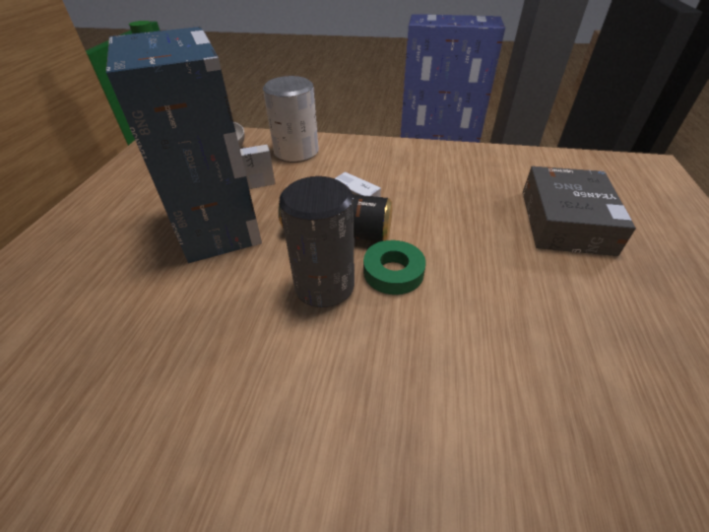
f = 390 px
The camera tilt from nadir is 46 deg.
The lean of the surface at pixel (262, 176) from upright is 0 deg.
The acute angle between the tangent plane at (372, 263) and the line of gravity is 90 deg.
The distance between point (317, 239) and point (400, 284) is 0.11 m.
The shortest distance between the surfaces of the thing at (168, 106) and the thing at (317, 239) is 0.08 m.
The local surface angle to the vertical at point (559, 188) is 90 deg.
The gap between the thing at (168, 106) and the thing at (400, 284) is 0.13 m.
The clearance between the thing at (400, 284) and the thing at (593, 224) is 0.14 m.
